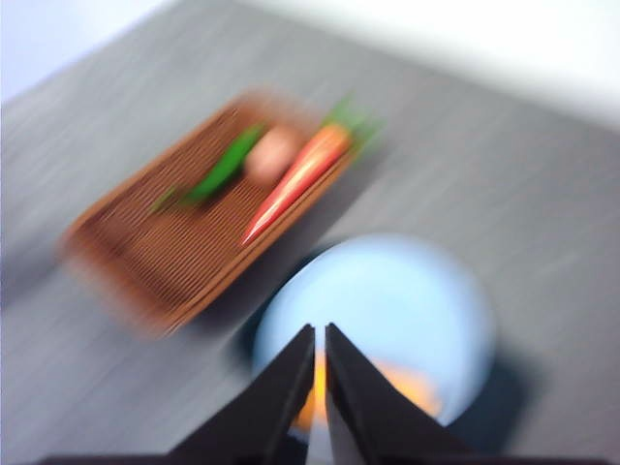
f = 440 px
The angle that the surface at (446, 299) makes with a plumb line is 60°.
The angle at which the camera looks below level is 54°.
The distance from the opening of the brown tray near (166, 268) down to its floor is 2.1 inches.
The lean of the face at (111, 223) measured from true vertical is 20°.
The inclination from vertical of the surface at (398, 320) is 90°.
